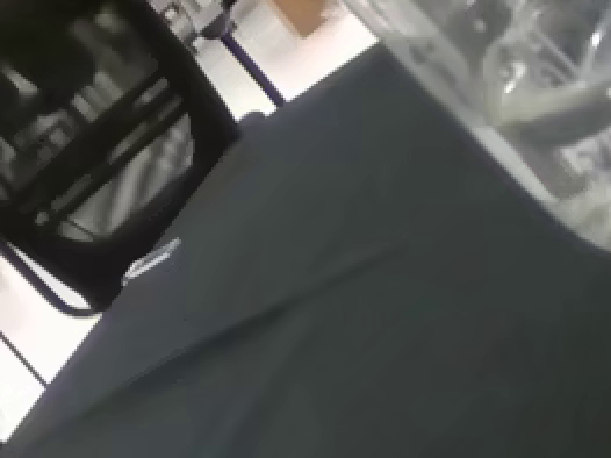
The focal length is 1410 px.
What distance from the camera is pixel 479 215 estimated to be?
1.832 feet

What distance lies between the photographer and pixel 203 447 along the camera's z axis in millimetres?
562

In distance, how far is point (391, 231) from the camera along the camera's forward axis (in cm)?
61.6

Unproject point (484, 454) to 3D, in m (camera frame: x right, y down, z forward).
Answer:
(0.051, 0.065, 0.402)

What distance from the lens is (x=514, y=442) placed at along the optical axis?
1.302ft

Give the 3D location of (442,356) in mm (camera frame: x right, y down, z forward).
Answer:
(46, 43, 475)

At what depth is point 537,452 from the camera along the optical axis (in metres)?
0.383

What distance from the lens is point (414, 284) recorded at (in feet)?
1.786

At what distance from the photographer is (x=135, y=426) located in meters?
0.644

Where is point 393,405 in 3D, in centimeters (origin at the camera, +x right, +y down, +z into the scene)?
(2.9, 5.9, 47.1)

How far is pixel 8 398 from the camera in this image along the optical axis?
12.906 feet

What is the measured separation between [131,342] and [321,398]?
10.46 inches

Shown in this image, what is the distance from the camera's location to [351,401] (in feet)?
1.631
